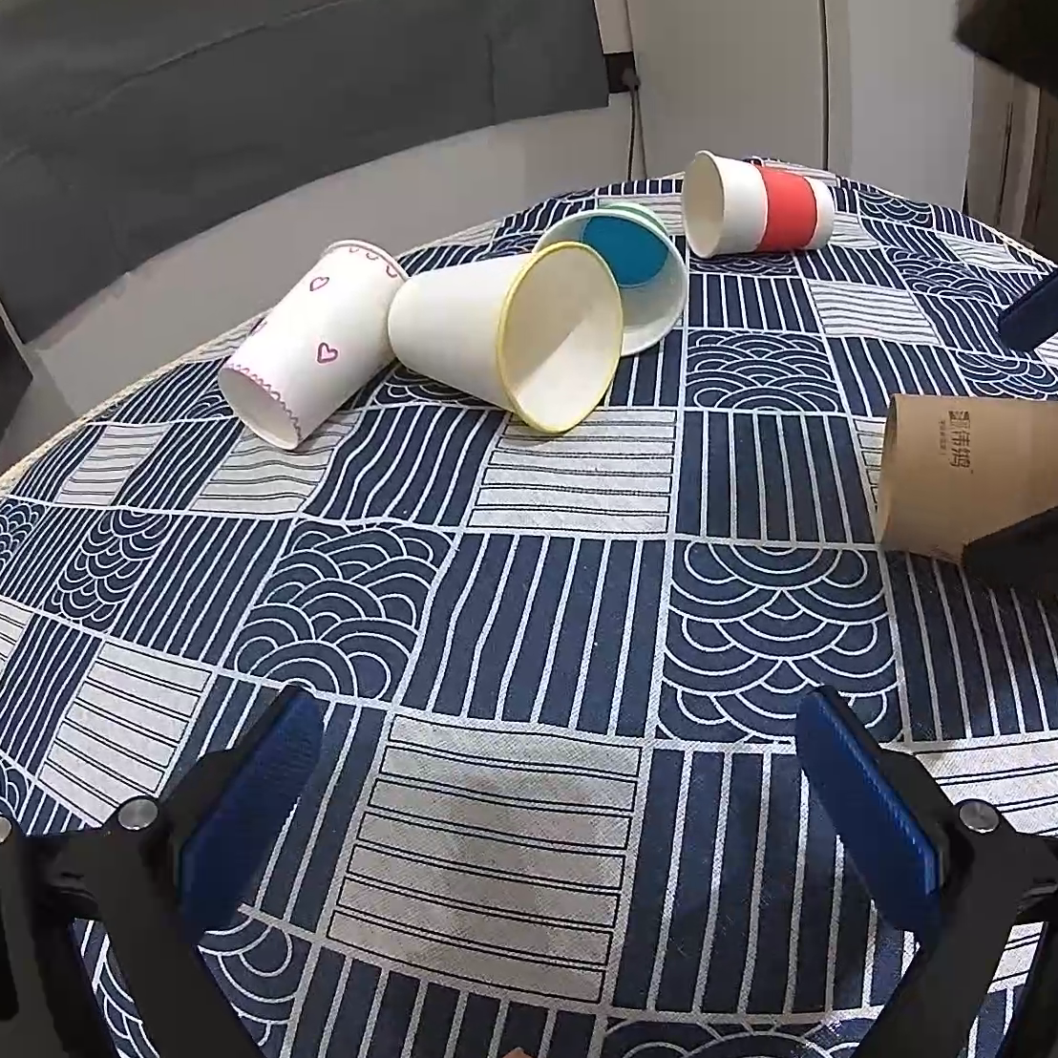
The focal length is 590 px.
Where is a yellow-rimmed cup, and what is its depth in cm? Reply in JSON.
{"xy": [522, 333], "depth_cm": 22.7}
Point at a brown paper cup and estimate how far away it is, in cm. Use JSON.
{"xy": [963, 467], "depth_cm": 13.9}
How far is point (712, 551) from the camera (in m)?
0.191
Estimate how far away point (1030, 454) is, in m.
0.125
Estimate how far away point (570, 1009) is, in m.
0.103
